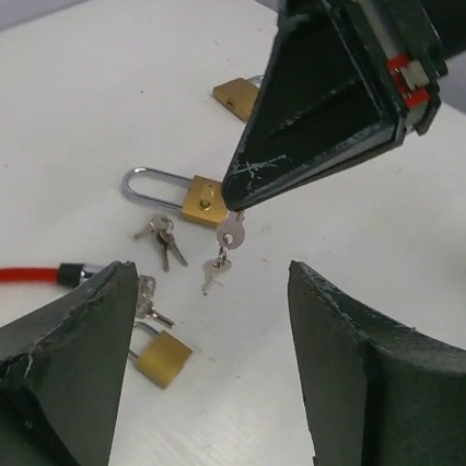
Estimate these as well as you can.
Camera depth of the brass padlock at <162, 359> relative to the small padlock at <237, 95>: closer.
Carrying the brass padlock at <162, 359> to the small padlock at <237, 95> means a horizontal move to the right in the frame.
Vertical direction in the photo, the small padlock at <237, 95> to the brass padlock at <162, 359>: down.
